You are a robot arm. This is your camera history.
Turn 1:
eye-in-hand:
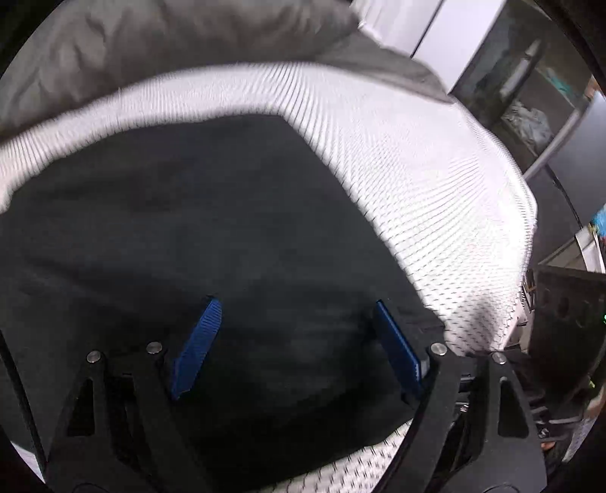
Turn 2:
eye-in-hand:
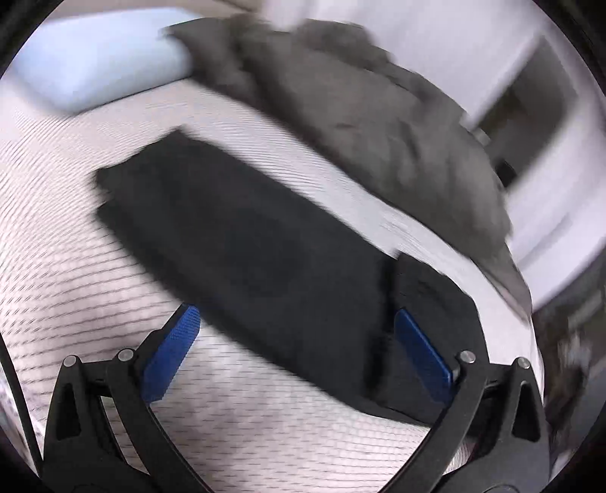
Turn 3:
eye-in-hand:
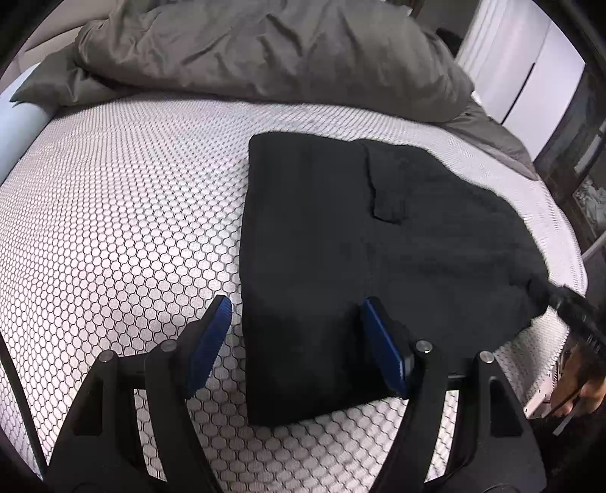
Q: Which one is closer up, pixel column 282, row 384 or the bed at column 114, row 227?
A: Pixel column 282, row 384
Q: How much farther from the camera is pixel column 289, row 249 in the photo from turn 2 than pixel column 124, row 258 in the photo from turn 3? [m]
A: 0.099 m
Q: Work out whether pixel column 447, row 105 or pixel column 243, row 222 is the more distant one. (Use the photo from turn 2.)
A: Pixel column 447, row 105
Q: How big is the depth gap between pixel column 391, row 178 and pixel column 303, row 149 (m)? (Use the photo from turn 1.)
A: 0.046 m
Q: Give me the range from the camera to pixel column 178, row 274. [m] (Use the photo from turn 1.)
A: 0.120 m
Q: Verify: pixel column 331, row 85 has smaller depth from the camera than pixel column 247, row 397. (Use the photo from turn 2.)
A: No
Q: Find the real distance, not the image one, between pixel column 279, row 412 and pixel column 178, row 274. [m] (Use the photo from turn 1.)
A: 0.095 m
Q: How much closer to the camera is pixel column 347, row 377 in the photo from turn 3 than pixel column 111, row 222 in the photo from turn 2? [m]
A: 0.038 m
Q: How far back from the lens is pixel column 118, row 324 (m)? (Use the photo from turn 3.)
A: 0.117 m
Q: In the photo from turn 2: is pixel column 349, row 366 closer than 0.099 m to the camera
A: No
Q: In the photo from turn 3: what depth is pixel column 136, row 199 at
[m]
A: 0.181 m
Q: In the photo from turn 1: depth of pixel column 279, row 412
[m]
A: 0.101 m
